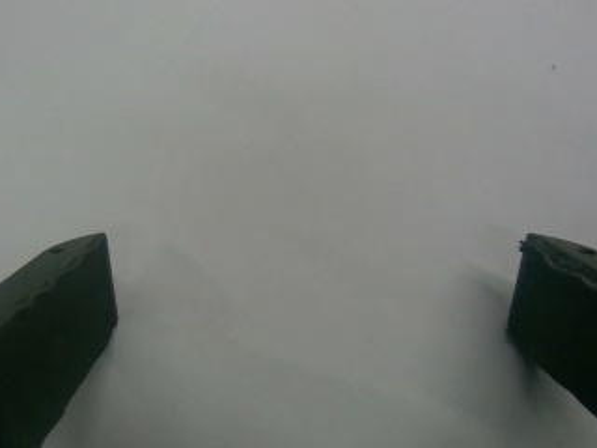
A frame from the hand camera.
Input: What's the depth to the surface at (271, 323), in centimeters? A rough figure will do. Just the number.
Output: 10
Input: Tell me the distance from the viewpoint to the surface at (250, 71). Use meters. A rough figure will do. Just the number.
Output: 0.13
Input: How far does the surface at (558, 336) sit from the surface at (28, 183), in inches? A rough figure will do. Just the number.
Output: 5
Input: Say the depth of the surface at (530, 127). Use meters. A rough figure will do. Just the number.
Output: 0.13
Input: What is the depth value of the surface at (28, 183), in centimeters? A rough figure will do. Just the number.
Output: 11
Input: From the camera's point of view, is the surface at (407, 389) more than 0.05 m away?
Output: Yes
